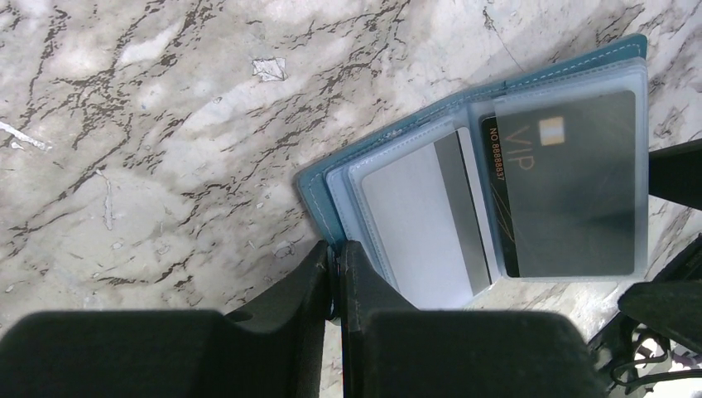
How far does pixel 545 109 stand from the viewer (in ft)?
0.458

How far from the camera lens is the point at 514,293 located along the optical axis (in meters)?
0.216

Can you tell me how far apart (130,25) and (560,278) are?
20.2cm

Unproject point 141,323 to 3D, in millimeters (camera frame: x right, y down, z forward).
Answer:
(-20, 11, 33)

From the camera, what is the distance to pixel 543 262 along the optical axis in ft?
0.569

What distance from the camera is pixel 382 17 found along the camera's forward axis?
13.6 cm

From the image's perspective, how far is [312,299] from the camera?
8.5 cm

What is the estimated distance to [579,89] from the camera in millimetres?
133

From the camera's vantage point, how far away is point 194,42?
113 mm

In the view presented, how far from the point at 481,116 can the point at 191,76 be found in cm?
11.2

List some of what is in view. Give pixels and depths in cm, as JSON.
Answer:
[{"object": "dark VIP card", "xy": [571, 191], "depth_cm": 15.2}, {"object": "striped card", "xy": [422, 224], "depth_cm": 15.8}]

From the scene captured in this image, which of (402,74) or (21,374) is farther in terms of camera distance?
(402,74)

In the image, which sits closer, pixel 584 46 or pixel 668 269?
pixel 584 46

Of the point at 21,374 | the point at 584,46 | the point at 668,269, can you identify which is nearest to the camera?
the point at 21,374

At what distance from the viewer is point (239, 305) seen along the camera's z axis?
144 mm

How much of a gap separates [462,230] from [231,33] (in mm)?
125

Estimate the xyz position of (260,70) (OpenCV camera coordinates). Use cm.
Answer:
(-3.3, -4.6, 12.4)
